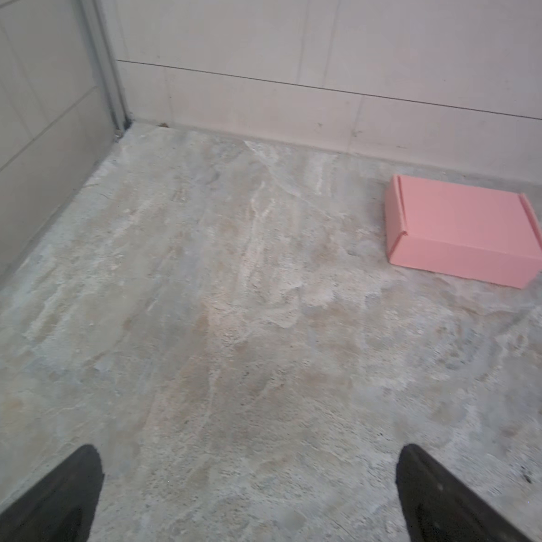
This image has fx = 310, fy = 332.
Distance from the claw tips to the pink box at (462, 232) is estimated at 356 millimeters.
